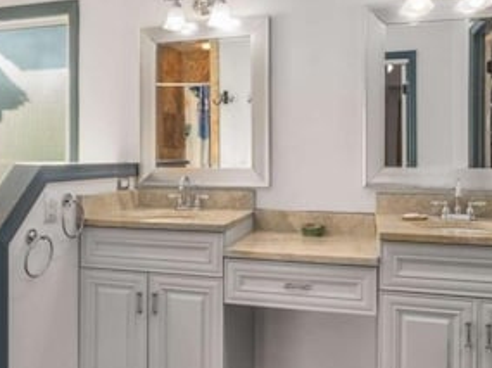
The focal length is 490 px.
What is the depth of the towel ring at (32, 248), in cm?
198.1
